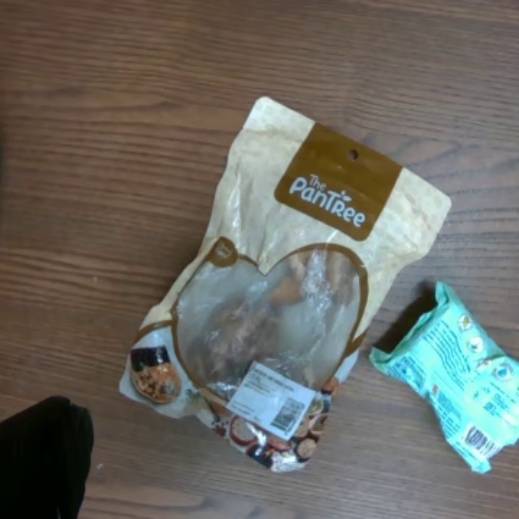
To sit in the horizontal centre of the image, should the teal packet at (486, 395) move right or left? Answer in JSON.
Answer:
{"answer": "left"}
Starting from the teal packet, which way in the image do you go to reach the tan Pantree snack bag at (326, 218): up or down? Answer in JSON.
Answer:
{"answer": "up"}
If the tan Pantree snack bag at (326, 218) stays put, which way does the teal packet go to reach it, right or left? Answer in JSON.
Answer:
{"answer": "left"}
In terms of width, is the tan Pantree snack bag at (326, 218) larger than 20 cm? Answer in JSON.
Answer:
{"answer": false}
